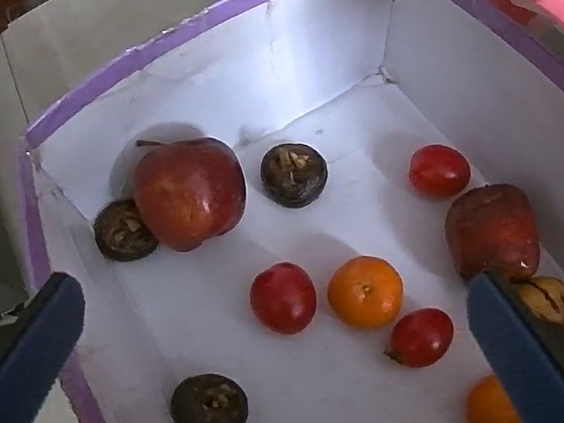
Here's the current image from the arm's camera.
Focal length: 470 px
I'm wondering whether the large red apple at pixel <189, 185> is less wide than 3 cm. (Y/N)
N
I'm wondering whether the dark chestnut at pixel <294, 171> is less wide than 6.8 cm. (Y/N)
Y
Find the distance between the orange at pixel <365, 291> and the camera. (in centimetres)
around 23.2 cm
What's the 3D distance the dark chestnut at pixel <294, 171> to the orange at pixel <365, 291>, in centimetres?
around 8.4 cm
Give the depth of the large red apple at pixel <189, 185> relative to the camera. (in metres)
around 0.234 m
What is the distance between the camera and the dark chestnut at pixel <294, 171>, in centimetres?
around 27.7 cm
